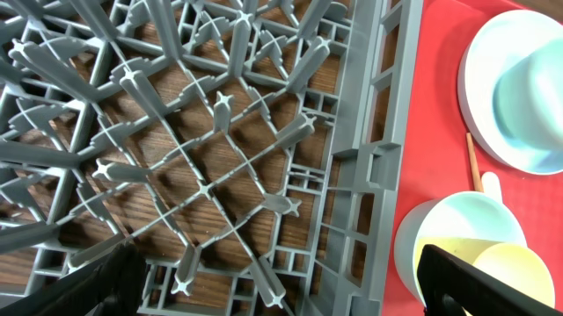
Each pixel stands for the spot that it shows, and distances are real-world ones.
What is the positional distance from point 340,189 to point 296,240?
63 mm

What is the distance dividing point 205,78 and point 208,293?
0.174m

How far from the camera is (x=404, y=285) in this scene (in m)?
0.276

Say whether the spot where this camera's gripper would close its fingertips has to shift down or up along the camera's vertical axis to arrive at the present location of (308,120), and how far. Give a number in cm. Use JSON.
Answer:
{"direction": "up", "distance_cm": 5.7}

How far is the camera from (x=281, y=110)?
10.25 inches

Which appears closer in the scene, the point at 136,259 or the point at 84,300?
the point at 84,300

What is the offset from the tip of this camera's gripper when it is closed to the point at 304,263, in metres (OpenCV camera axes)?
(0.021, 0.058, 0.153)

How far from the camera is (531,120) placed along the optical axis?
273 mm

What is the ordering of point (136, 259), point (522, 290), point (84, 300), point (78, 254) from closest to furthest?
point (84, 300), point (136, 259), point (78, 254), point (522, 290)

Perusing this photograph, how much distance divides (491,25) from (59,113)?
1.374 ft

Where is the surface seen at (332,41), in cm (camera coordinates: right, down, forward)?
(4.6, -10.9, 26.5)

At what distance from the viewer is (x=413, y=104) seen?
297 millimetres

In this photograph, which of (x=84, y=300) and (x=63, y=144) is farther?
(x=63, y=144)

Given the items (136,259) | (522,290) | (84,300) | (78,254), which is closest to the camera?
(84,300)

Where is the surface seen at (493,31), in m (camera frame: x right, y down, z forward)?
(0.233, -0.142, 0.312)

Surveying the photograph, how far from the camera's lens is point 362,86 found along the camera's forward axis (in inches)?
8.80

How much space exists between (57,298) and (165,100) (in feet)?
0.668

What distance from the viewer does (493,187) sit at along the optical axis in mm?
302

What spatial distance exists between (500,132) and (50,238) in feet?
1.407

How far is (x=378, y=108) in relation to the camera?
22.8 centimetres

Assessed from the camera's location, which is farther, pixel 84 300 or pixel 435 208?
pixel 435 208

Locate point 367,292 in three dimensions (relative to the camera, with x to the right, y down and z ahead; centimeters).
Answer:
(5.0, 7.8, 16.6)

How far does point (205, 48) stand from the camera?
0.820 feet

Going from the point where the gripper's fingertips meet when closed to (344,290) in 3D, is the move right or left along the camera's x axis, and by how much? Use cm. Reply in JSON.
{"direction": "right", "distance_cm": 4.3}

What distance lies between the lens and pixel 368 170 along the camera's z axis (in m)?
0.197

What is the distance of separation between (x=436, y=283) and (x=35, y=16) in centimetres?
29.7

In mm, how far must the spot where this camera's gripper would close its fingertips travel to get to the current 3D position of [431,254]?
48
